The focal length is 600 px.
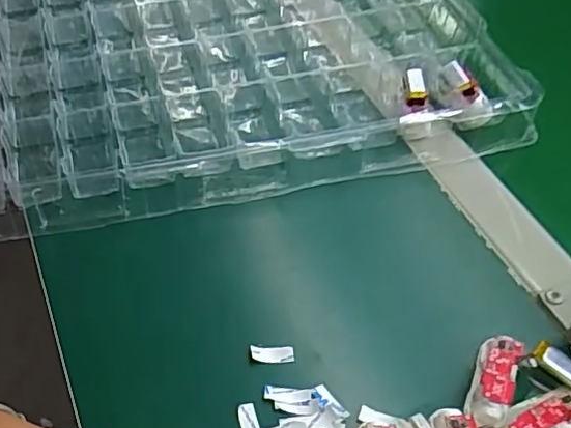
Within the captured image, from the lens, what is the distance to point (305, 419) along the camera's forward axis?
0.34 metres

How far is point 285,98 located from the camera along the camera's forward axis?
54.1 cm

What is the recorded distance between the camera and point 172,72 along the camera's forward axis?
57.3 cm

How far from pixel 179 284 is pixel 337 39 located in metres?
0.30

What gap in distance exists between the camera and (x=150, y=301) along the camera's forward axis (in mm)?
414

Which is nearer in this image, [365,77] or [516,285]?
[516,285]

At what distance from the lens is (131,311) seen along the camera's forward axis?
0.41 meters

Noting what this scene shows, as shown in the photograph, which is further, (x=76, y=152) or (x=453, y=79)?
(x=453, y=79)

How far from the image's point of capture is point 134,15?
0.61 meters

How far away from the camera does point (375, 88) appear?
22.22 inches

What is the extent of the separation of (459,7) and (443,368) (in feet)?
1.22

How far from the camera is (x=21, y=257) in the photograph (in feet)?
4.78

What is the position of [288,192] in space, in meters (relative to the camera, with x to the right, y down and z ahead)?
(-0.001, -0.013, 0.472)

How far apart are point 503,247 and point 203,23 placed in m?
0.35

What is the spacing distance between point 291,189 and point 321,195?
0.02 metres

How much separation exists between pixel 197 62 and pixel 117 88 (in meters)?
0.07

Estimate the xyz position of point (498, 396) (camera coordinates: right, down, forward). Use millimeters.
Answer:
(115, 103, 350)

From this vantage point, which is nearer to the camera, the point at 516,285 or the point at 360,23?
the point at 516,285

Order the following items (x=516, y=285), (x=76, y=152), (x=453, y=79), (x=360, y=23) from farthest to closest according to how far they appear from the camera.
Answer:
(x=360, y=23)
(x=453, y=79)
(x=76, y=152)
(x=516, y=285)

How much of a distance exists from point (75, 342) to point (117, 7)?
366 millimetres

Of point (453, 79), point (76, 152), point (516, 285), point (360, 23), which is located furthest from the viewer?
point (360, 23)

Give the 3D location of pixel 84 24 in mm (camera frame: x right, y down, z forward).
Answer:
(-193, -175, 588)

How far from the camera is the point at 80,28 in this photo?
593mm
